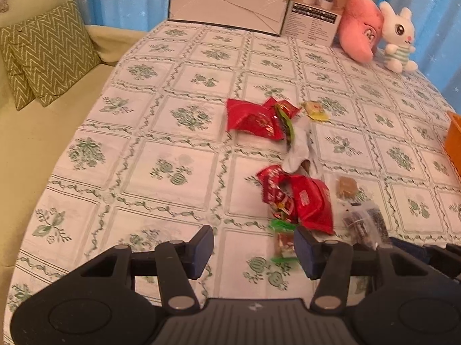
Give me a length estimate for the dark red snack wrapper at column 310, row 193.
[1] 35 millimetres
[2] 51 millimetres
Answer: [2] 51 millimetres
How far is the white rabbit plush at column 398, row 28 from me, looking through this camera?
[1] 238 millimetres
[2] 953 millimetres
[3] 1905 millimetres
[4] 476 millimetres
Answer: [4] 476 millimetres
What's the straight distance from the white rabbit plush at column 398, row 28 over to the dark red snack wrapper at column 310, row 193?
[1] 1157 millimetres
[2] 257 millimetres
[3] 545 millimetres
Answer: [3] 545 millimetres
camera to the dark red snack wrapper at column 310, row 193 distance pls
[1] 226 millimetres
[2] 532 millimetres
[3] 347 millimetres
[4] 816 millimetres
Answer: [1] 226 millimetres
